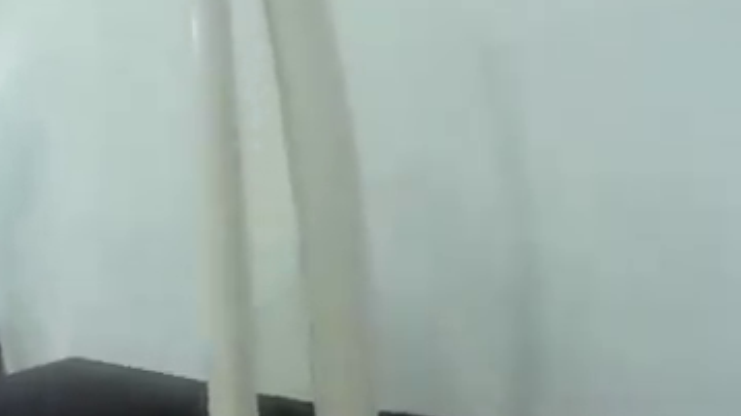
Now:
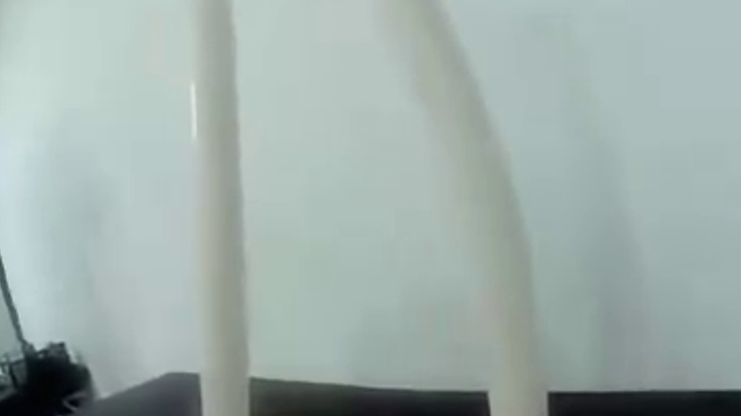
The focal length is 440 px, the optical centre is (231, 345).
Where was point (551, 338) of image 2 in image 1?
[448, 366]
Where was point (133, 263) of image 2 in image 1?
[55, 243]
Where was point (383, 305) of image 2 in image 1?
[285, 314]
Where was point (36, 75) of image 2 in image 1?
[1, 42]
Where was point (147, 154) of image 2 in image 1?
[86, 136]
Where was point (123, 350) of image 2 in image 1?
[33, 330]
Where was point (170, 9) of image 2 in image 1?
out of view
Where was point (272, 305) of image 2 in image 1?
[178, 301]
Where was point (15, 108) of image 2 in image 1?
out of view
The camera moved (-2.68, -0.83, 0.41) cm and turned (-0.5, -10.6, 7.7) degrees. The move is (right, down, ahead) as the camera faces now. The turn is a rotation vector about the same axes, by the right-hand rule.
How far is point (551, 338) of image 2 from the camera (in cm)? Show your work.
Match in image 1: (448, 366)
Lens distortion: too large to triangulate
Estimated depth ≈ 33.2 cm
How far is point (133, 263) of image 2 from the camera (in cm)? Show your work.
Match in image 1: (55, 243)
Lens distortion: too large to triangulate
Estimated depth ≈ 95.2 cm
